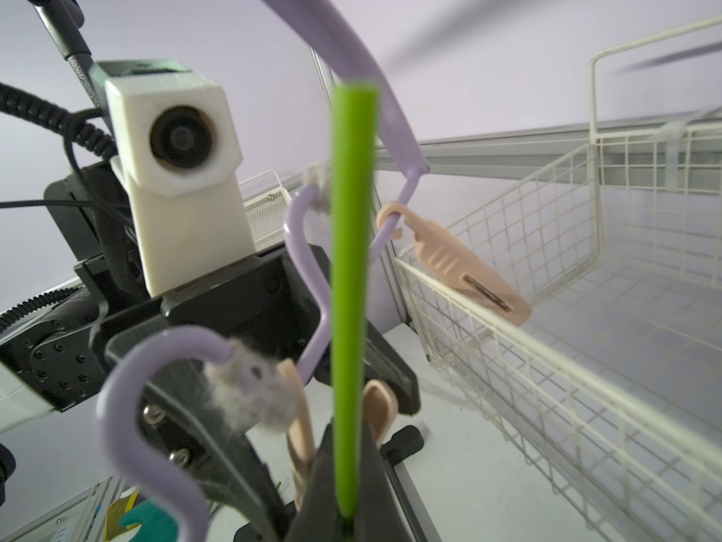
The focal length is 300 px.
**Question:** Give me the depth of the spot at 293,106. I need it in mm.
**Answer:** I'd estimate 571 mm.

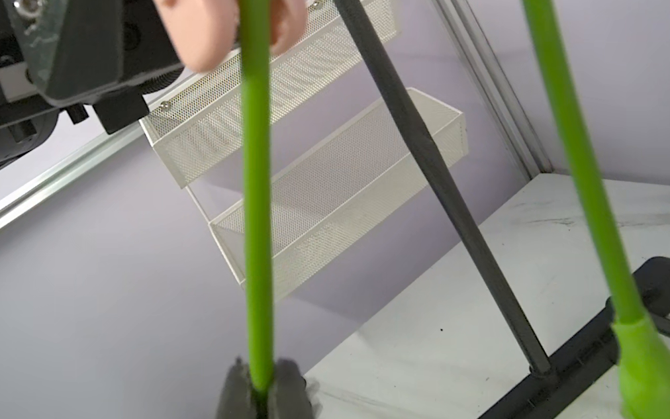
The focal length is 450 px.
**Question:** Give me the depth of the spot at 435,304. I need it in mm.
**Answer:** I'd estimate 628 mm.

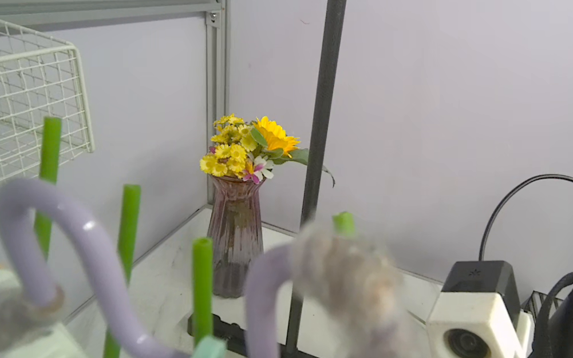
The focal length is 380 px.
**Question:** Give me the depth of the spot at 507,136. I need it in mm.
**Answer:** I'd estimate 622 mm.

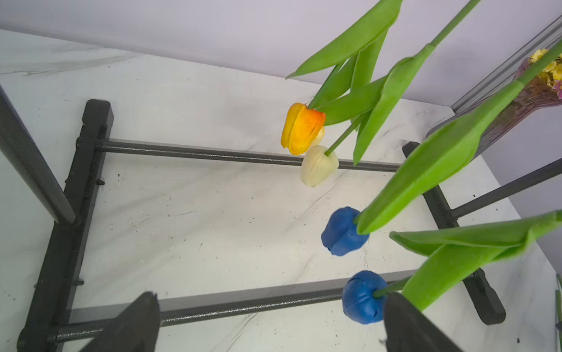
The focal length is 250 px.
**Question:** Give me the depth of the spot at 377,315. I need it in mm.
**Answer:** I'd estimate 195 mm.

